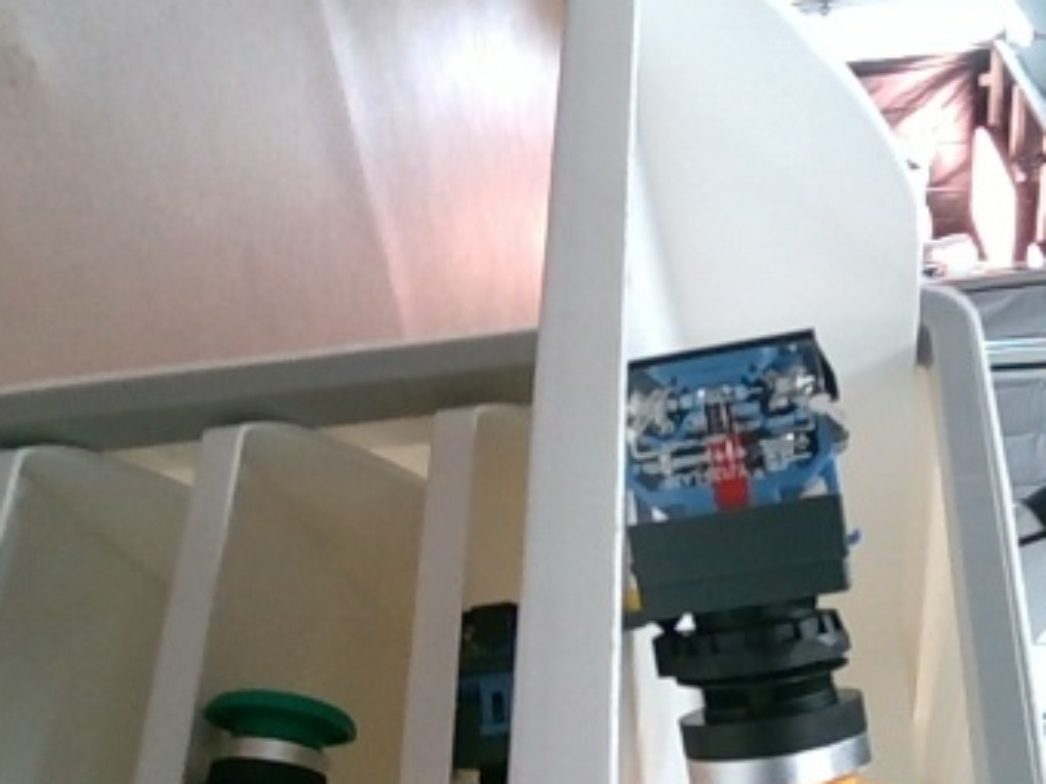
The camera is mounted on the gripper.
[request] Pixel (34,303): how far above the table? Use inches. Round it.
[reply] around 0 inches
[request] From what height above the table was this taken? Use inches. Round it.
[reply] around 10 inches
